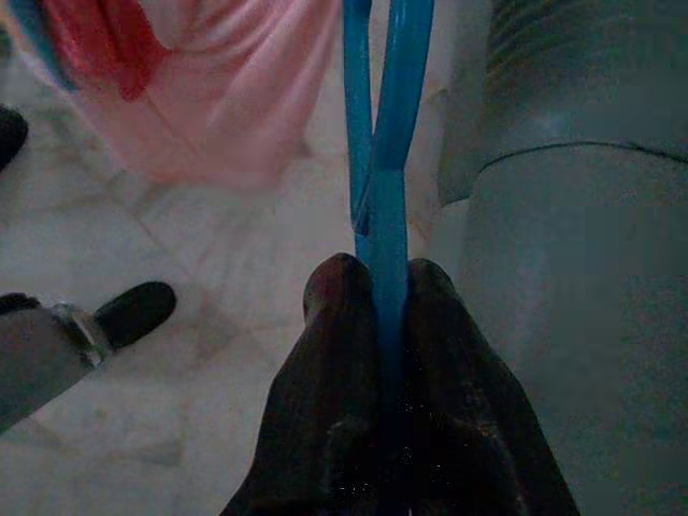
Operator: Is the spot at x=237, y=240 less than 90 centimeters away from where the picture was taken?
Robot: yes
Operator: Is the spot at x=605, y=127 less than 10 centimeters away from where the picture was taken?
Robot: no
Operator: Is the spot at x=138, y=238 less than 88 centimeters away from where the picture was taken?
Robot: yes
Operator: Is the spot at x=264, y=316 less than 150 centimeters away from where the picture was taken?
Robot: yes
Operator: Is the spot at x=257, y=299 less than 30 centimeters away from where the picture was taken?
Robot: no
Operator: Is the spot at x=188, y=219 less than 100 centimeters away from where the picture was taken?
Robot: yes
